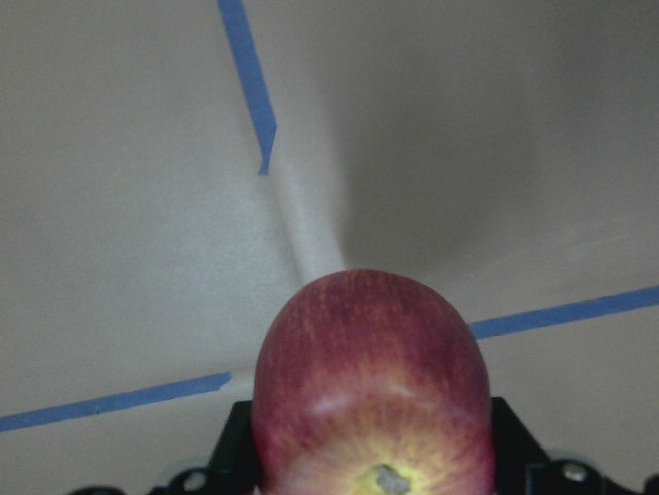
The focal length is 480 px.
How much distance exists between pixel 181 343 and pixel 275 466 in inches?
5.59

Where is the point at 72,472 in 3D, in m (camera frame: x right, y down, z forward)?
(-0.158, 0.137, 0.290)

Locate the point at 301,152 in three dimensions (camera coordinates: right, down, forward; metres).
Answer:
(-0.013, -0.042, 0.212)

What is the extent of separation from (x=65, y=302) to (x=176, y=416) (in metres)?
0.086

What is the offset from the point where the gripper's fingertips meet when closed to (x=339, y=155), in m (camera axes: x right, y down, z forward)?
(-0.008, -0.098, 0.051)

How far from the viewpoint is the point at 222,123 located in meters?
0.210

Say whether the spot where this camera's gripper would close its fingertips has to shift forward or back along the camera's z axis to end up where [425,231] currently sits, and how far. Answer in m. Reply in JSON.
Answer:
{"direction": "forward", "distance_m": 0.060}

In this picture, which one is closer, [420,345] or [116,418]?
[420,345]

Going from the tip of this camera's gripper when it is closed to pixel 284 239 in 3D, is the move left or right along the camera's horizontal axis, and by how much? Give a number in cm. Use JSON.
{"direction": "left", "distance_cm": 3.4}

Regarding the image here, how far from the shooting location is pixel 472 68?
0.638 ft

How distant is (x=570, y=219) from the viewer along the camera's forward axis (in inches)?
8.37

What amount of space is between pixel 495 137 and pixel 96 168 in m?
0.180

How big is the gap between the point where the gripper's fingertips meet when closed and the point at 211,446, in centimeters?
15.0

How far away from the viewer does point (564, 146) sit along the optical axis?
7.96 inches

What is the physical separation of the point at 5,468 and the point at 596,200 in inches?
14.34

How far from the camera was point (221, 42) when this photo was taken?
7.82 inches

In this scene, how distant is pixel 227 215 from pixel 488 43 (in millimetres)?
134

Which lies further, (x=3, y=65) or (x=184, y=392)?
(x=184, y=392)

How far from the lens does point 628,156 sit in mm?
201

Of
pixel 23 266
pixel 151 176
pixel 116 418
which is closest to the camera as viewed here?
pixel 151 176

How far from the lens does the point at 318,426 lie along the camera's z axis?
0.119m

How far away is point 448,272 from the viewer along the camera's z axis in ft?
0.742

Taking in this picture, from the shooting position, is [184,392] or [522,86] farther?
[184,392]

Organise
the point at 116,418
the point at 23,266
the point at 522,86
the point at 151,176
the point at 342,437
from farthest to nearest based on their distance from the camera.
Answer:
the point at 116,418 → the point at 23,266 → the point at 151,176 → the point at 522,86 → the point at 342,437

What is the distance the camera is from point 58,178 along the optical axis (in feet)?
0.740

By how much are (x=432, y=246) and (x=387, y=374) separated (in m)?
0.112

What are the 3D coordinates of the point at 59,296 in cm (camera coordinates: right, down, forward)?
(-14.1, 2.5, 24.8)
